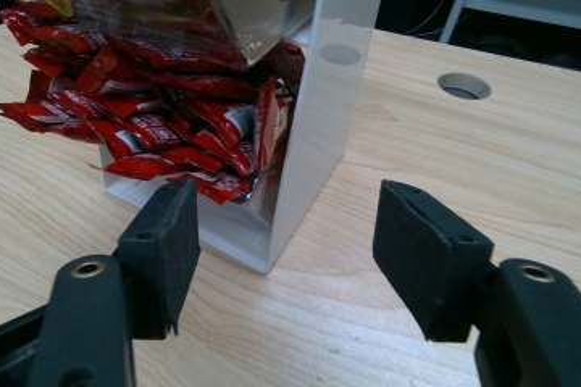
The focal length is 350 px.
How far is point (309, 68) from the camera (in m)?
0.14
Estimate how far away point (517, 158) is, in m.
0.28
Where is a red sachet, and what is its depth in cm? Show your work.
Position in the image: (141, 166)
Edges: (105, 166), (179, 166)
Size in the image = 179 − 105 = 74 px
Actual size ≈ 2.9 cm
Depth = focal length × actual size ÷ size in the image = 350 × 2.9 ÷ 74 = 13.7 cm
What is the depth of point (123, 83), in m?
0.14
